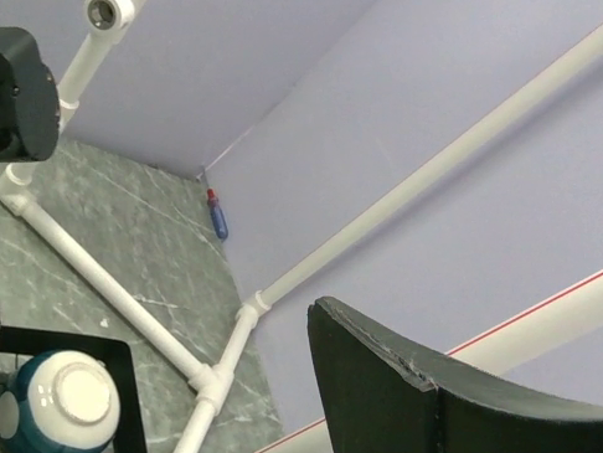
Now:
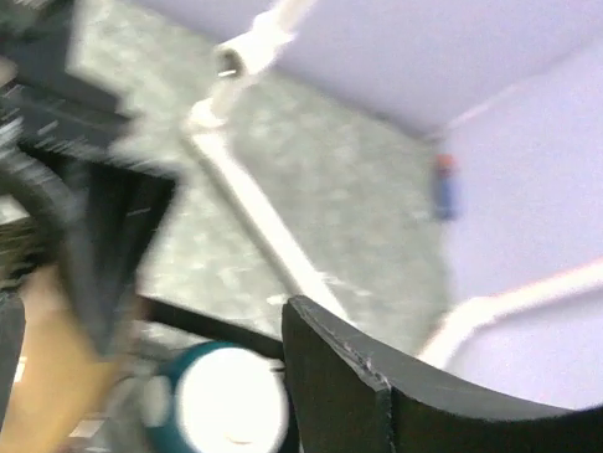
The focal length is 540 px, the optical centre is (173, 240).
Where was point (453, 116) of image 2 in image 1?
[209, 158]
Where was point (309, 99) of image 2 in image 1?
[96, 157]
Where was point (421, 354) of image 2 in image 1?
[228, 346]
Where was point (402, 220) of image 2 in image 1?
[189, 244]
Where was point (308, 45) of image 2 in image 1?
[87, 113]
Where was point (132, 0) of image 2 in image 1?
out of view
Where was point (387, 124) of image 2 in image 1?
[162, 171]
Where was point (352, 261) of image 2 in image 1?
[158, 282]
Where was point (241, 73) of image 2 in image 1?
hidden
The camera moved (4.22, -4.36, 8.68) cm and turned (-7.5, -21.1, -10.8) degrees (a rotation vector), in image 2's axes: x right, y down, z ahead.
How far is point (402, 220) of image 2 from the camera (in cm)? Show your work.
Same point in image 1: (189, 244)
Lens distortion: small
With the camera's turn undone = (189, 244) rotated by (7.5, 21.1, 10.8) degrees = (406, 193)
Parallax in y = 193 - 220 = -27 px
Pixels from centre = 193 - 240 = -47 px
Depth = (focal length * move down - pixels from centre * move ahead) / parallax = (540 * (-4.36) - (-47) * 8.68) / (-27) = (-2354.4 - (-407.96)) / (-27) = -1946.44 / (-27) = 72.1 cm
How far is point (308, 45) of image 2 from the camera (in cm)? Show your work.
Same point in image 1: (87, 113)
Lens distortion: small
With the camera's turn undone = (87, 113) rotated by (7.5, 21.1, 10.8) degrees = (322, 37)
Parallax in x = 322 - 308 = 14 px
Pixels from centre = 322 - 173 = 149 px
Depth = (focal length * move right - pixels from centre * move ahead) / parallax = (540 * 4.22 - 149 * 8.68) / 14 = (2278.8 - 1293.32) / 14 = 985.48 / 14 = 70.4 cm
